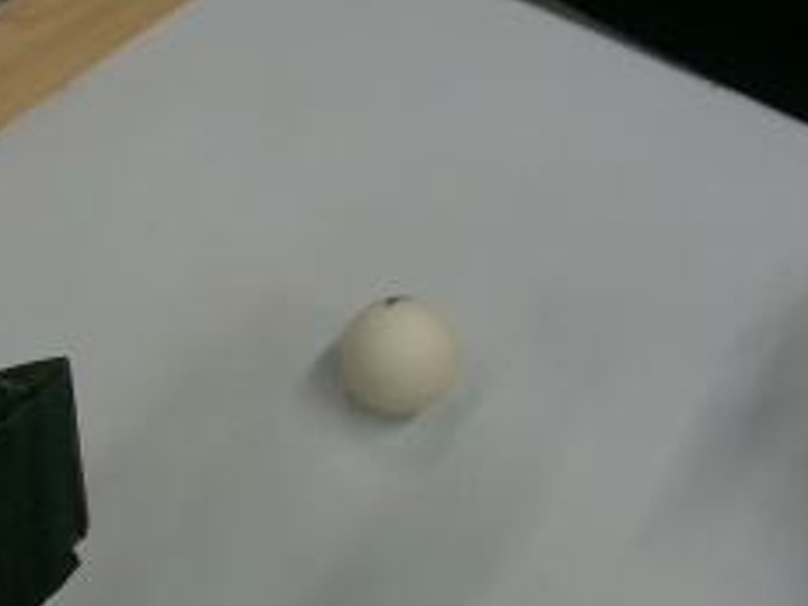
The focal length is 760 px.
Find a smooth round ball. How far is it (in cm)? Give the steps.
Position in the image: (397, 355)
Endpoints: (354, 402), (443, 312)
Size in the image = √((443 - 354)² + (402 - 312)²) = 127 px
Physical size ≈ 4.2 cm
Distance from the camera = focal length · physical size / size in the image = 760 · 4.2 / 127 = 25.1 cm
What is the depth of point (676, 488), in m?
0.27
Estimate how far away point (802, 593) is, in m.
0.25
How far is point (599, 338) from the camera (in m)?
0.30
